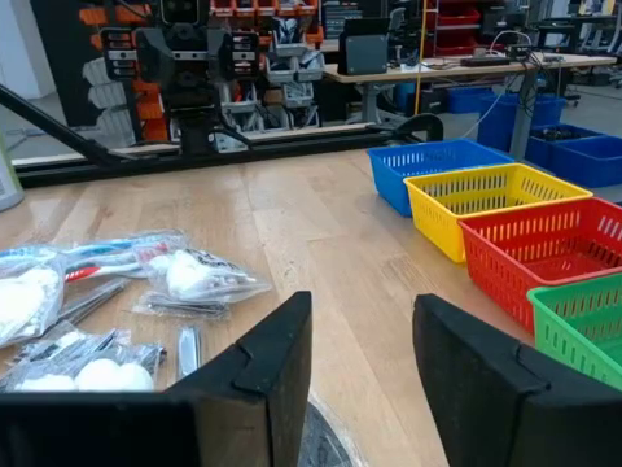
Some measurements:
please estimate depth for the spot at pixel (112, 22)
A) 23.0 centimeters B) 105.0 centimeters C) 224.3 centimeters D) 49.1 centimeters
C
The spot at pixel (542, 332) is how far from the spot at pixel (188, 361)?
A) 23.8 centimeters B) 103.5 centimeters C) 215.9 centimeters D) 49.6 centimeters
A
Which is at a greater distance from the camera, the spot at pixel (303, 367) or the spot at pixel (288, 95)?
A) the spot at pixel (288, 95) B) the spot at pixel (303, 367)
A
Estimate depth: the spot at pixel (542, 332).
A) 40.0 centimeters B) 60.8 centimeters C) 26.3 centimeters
C
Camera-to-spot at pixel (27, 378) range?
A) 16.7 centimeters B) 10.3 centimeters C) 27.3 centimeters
C
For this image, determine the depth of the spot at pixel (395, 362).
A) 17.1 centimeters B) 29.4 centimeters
B
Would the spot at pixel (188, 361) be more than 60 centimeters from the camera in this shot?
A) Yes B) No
B
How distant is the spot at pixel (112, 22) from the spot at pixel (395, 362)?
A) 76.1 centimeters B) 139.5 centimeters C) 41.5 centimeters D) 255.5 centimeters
D
